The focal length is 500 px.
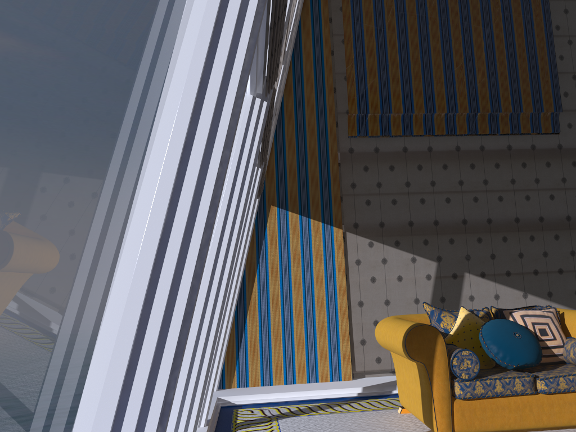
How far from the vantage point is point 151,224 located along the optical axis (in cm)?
108

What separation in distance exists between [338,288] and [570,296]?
2.80 meters

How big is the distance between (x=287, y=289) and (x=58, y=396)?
53.7ft

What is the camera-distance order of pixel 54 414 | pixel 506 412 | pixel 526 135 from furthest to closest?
pixel 54 414 → pixel 526 135 → pixel 506 412

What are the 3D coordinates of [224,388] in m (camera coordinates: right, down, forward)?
(-0.81, 1.81, 5.39)

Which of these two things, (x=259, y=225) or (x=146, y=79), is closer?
(x=259, y=225)

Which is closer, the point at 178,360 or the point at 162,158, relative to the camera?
the point at 178,360

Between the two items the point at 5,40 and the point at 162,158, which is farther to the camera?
the point at 5,40

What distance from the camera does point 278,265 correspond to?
5637mm

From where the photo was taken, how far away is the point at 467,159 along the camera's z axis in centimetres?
606

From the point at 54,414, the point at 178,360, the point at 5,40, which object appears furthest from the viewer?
the point at 5,40

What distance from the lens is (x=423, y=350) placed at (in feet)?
11.7

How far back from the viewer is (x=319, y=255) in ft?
18.7

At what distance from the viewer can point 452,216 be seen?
5947 millimetres

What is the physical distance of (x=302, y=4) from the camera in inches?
238

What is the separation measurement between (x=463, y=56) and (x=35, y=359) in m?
18.6

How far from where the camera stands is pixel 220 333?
13.1 ft

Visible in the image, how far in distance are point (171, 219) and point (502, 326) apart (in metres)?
3.38

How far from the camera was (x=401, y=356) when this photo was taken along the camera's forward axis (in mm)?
4108

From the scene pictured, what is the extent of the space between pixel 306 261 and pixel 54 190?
58.9ft

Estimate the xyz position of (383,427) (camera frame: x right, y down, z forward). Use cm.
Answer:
(67, 163, 395)

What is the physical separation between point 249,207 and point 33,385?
18047 mm

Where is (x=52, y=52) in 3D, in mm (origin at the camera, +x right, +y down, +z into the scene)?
(-10779, -7369, 21794)
